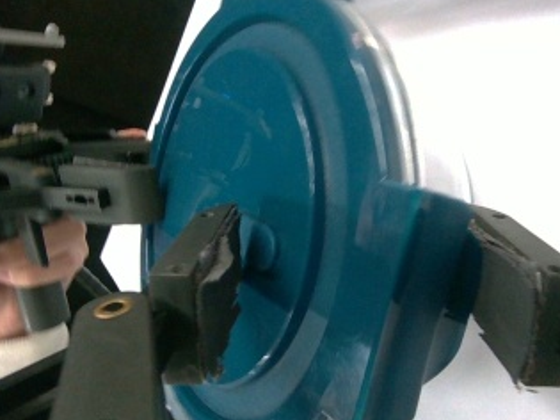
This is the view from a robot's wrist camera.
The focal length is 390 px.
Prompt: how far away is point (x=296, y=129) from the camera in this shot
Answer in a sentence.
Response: I'd estimate 8 centimetres.

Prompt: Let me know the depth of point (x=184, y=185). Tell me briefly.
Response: Close to 16 centimetres.

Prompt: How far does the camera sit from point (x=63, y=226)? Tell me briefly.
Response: 23 centimetres from the camera.

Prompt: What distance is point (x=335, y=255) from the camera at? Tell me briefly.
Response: Somewhere near 7 centimetres.

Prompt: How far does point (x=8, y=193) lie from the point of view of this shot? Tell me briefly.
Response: About 16 centimetres from the camera.

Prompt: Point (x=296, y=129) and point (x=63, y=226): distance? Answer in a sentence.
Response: I'd say 20 centimetres.

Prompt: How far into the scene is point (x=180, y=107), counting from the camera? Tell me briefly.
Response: Roughly 17 centimetres.

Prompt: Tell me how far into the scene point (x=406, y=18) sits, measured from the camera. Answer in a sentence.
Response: It's roughly 18 centimetres from the lens.

